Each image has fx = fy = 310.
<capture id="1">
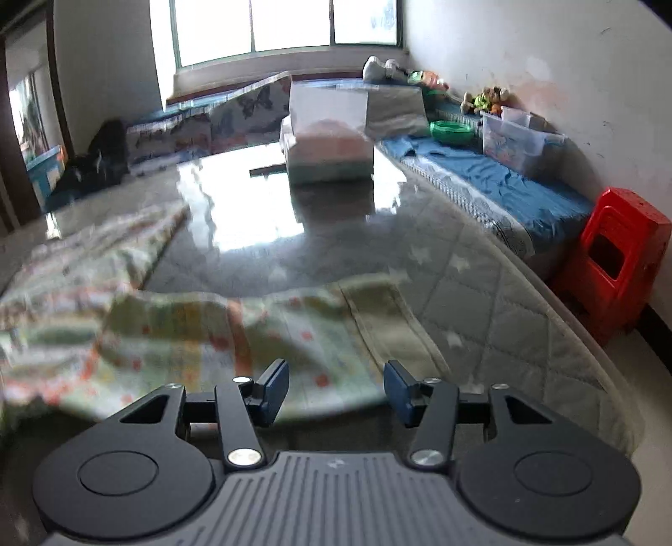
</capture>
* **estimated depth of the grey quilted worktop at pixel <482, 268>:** 257 millimeters.
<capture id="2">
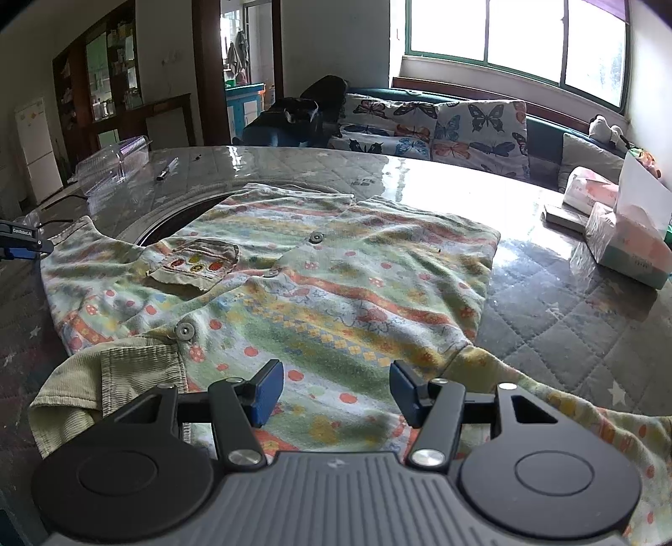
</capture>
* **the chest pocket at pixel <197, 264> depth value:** 274 millimeters.
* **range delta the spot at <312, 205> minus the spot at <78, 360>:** 226 millimeters.
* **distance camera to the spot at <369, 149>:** 1579 millimeters.
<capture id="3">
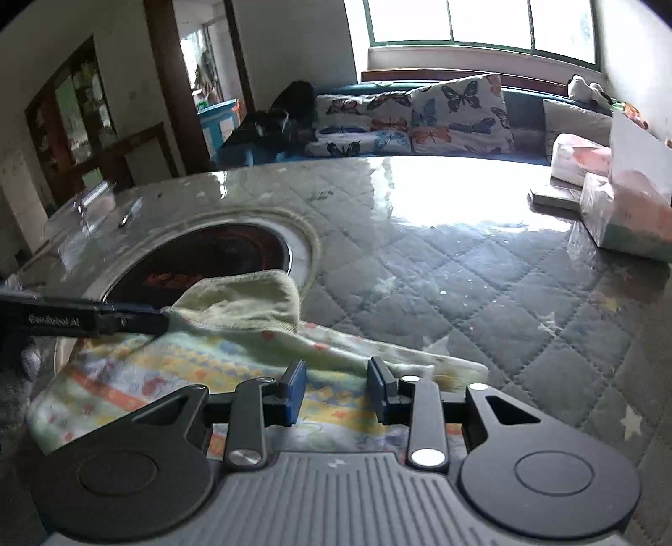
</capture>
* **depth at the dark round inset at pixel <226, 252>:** 323 millimeters.
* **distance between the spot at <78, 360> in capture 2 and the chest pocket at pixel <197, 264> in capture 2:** 151 millimeters.
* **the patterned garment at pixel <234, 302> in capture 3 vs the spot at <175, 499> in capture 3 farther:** The patterned garment at pixel <234, 302> in capture 3.
